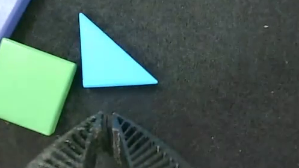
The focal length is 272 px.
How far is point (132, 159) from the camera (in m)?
0.100
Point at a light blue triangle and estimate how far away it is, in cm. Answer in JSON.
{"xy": [106, 60], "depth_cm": 12.8}
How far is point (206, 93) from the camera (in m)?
0.136
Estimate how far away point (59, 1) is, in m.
0.137
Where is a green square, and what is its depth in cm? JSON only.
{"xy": [28, 87], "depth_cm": 13.1}
